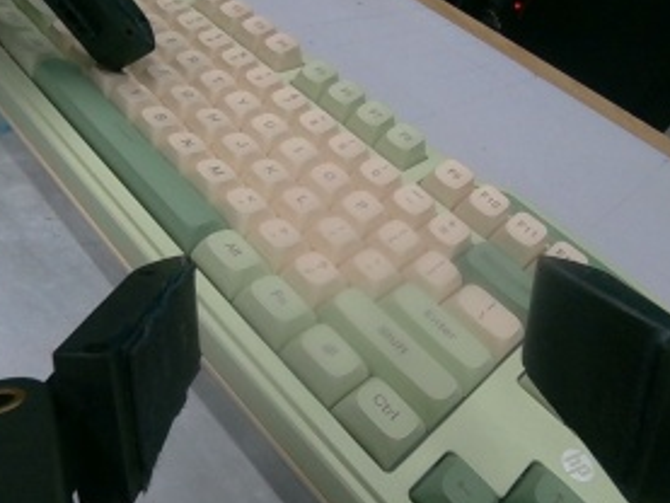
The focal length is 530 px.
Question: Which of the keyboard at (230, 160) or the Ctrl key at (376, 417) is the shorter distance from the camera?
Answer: Ctrl key

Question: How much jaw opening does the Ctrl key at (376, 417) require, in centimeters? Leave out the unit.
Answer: 2.2

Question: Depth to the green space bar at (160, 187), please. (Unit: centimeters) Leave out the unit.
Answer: 18.6

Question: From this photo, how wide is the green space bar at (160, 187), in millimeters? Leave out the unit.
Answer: 18

